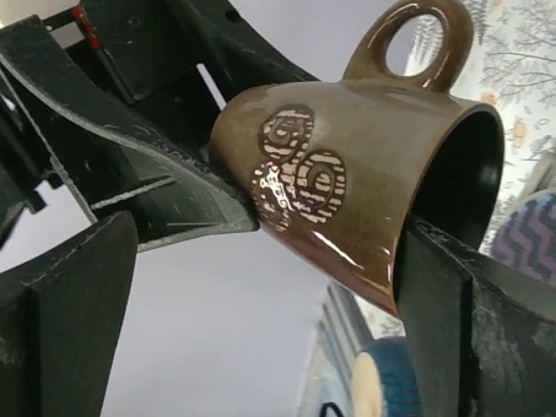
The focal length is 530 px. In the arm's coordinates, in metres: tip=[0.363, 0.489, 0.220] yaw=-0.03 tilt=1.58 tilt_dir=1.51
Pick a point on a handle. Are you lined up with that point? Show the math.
Handle: pixel (433, 4)
Going straight down, the gripper lands at: (306, 228)
Gap right in the picture ≈ 0.051 m
Gap up in the picture ≈ 0.047 m
Picture right, in the arm's axes = (cos(yaw), sin(yaw)) = (cos(-0.03), sin(-0.03)) = (1.000, -0.030)
Picture up, in the arm's axes = (-sin(yaw), cos(yaw)) = (0.030, 1.000)
Move = gap right * picture right + gap up * picture up = 0.051 * (1.000, -0.030) + 0.047 * (0.030, 1.000) = (0.052, 0.045) m
Goal = tip + move = (0.363, 0.489) + (0.052, 0.045) = (0.415, 0.534) m
Length of the move = sqrt(0.052^2 + 0.045^2) = 0.069 m
Lined up (within 0.02 m)? 0.069 >= 0.02, so no
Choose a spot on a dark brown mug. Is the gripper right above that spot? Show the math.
Dark brown mug: pixel (357, 151)
Going straight down, the gripper lands at: (306, 228)
Gap right in the picture ≈ 0.025 m
Gap up in the picture ≈ 0.009 m
Picture right, in the arm's axes = (cos(yaw), sin(yaw)) = (cos(-0.03), sin(-0.03)) = (1.000, -0.030)
Picture up, in the arm's axes = (-sin(yaw), cos(yaw)) = (0.030, 1.000)
Move = gap right * picture right + gap up * picture up = 0.025 * (1.000, -0.030) + 0.009 * (0.030, 1.000) = (0.025, 0.008) m
Goal = tip + move = (0.363, 0.489) + (0.025, 0.008) = (0.388, 0.497) m
Length of the move = sqrt(0.025^2 + 0.008^2) = 0.026 m
Lined up (within 0.02 m)? 0.026 >= 0.02, so no
